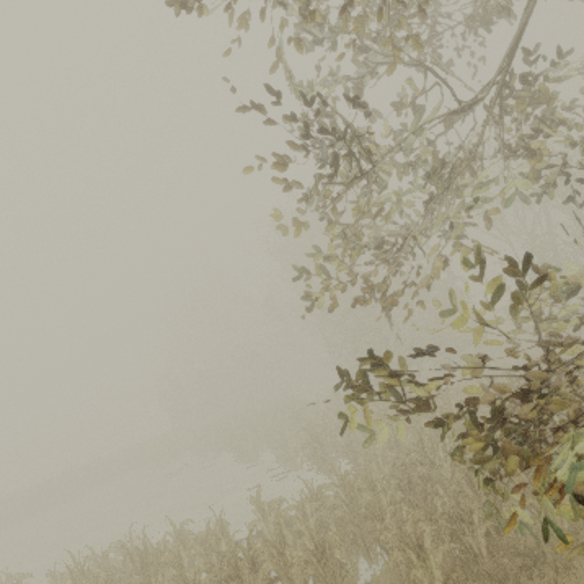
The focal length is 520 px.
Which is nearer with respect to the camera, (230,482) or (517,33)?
(517,33)

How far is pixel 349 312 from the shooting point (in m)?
26.4

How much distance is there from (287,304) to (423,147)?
30.2 metres

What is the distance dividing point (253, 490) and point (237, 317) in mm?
32570

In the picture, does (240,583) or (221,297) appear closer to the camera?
(240,583)

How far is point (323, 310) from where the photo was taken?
26822 mm

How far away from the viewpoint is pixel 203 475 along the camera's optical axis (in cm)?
2851

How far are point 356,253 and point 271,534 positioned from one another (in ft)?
27.9

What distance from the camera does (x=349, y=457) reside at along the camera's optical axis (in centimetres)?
1476

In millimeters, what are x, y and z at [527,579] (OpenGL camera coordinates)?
(3320, -4133, -7935)

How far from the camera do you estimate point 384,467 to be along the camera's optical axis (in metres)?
12.7

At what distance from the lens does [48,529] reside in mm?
28679

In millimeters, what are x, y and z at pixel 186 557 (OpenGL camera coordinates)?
(-1988, -4893, -9547)

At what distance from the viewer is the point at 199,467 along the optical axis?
31119mm

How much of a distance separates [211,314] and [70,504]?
944 inches

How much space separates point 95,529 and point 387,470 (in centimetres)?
1859

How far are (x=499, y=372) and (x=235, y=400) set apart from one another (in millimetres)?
25676

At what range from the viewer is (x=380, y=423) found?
5.09 m

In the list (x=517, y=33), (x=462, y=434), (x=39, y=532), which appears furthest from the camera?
(x=39, y=532)

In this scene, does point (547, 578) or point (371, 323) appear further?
point (371, 323)

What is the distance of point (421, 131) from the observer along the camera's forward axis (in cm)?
639

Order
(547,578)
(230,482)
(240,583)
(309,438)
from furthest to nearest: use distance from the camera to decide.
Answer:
(230,482), (309,438), (240,583), (547,578)
